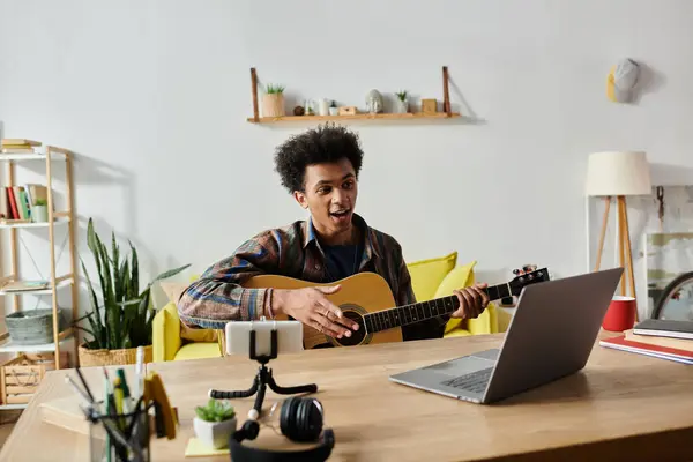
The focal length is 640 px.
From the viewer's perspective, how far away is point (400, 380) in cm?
120

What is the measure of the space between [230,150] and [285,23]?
0.80 metres

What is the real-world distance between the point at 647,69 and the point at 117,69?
10.5ft

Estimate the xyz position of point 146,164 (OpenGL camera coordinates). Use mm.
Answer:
(-1145, 379, -3637)

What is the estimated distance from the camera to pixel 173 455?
0.87m

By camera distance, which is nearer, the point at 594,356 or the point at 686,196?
the point at 594,356

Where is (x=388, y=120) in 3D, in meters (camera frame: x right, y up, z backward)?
(0.25, 0.65, -3.77)

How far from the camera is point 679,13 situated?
4.02 metres

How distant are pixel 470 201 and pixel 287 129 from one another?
119 centimetres

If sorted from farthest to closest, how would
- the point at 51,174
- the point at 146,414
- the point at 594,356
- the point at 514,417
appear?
the point at 51,174 → the point at 594,356 → the point at 514,417 → the point at 146,414

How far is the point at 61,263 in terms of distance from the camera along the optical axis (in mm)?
3609

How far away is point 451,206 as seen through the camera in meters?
3.85

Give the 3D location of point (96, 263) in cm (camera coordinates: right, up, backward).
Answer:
(-137, -18, -348)

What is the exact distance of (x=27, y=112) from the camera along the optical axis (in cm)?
356

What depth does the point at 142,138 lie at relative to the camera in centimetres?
363

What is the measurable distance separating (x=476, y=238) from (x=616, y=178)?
2.82 ft

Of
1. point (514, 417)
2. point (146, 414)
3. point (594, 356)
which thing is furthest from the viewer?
point (594, 356)

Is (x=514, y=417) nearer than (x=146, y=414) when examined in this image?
No

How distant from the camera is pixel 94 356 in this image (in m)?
3.27

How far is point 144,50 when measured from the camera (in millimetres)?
3619

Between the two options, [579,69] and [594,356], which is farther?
[579,69]

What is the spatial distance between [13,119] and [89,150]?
1.48ft

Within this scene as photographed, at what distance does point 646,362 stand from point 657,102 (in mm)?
3178
